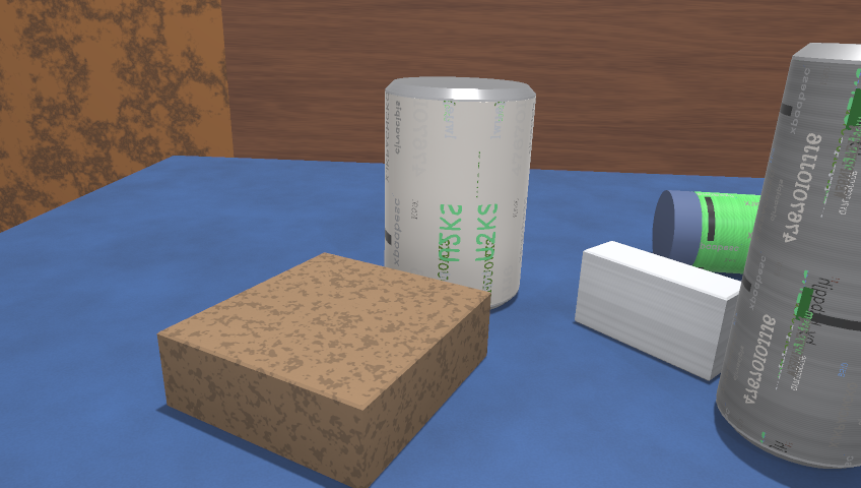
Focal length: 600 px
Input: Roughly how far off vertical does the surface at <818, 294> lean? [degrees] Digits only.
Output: 0
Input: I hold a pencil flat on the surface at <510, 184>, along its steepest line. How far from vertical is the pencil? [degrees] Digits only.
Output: 0
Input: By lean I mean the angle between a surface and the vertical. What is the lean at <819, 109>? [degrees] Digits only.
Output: 0
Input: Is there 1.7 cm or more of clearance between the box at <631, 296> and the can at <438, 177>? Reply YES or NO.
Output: YES
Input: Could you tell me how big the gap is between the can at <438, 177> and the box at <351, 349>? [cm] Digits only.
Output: 2.2
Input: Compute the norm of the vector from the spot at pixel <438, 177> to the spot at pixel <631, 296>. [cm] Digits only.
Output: 10.2
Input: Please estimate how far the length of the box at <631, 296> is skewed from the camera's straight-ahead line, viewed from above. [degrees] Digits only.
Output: 41
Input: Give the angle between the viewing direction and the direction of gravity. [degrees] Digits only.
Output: 70
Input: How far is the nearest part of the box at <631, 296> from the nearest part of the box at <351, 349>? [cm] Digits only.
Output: 5.9
